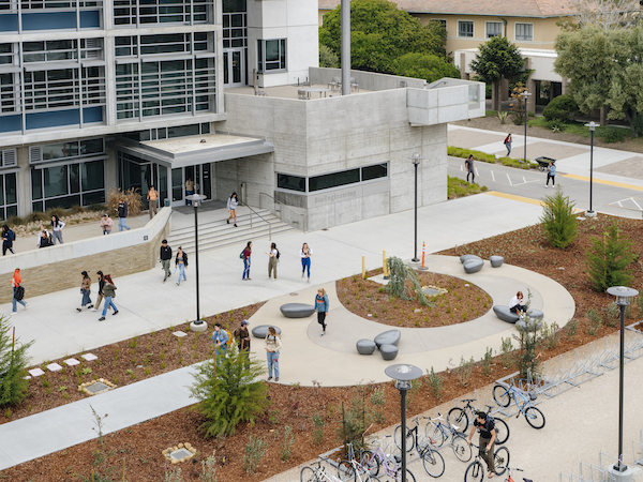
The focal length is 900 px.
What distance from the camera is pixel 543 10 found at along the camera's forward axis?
69000 millimetres

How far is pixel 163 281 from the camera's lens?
31688mm

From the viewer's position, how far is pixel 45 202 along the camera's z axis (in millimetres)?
37562

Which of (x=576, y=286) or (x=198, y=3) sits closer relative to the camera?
(x=576, y=286)

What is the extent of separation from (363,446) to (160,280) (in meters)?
14.5

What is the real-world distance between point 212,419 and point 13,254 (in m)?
12.8

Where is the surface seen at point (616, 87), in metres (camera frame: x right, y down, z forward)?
(17.84, -9.29, 54.50)

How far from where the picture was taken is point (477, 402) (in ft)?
73.4

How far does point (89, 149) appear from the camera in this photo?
38625 millimetres

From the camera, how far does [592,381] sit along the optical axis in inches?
922

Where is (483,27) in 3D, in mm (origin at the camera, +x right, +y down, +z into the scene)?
(13027, -17154, 72375)

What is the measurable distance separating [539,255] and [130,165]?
692 inches

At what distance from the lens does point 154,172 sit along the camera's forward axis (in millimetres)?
38875

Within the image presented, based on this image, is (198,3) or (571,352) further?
(198,3)

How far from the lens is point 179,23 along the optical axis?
126 ft

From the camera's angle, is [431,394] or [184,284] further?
[184,284]

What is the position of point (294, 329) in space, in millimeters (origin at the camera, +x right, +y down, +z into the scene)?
(-829, 2682, 27359)

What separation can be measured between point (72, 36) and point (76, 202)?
7.28m

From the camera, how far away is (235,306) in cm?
2925

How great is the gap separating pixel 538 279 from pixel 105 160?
19.2m

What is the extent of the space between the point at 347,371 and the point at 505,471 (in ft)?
21.3

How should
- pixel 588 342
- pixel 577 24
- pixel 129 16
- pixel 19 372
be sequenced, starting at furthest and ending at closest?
1. pixel 577 24
2. pixel 129 16
3. pixel 588 342
4. pixel 19 372

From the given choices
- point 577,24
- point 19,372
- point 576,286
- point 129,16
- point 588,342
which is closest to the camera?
point 19,372
